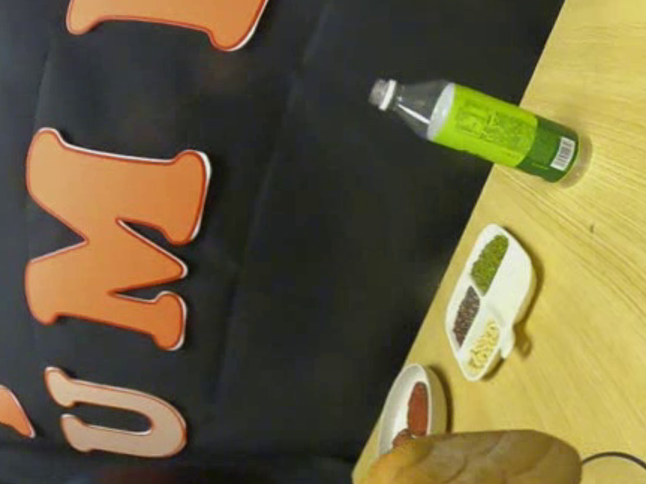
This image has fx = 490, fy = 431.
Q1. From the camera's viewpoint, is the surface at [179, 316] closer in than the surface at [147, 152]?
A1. no

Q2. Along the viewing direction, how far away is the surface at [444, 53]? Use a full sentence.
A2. The distance from the camera to the surface at [444, 53] is 23.2 inches.

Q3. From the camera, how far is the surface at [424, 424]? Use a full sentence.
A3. From the lens, the surface at [424, 424] is about 23.4 inches away.

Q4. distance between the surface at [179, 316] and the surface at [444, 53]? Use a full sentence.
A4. The direct distance between the surface at [179, 316] and the surface at [444, 53] works out to 23.9 inches.

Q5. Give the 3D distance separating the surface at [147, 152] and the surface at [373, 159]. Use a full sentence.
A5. The estimated distance from the surface at [373, 159] to the surface at [147, 152] is 12.7 inches.

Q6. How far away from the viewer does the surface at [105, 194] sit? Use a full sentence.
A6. Looking through the camera, the surface at [105, 194] is about 26.5 inches away.

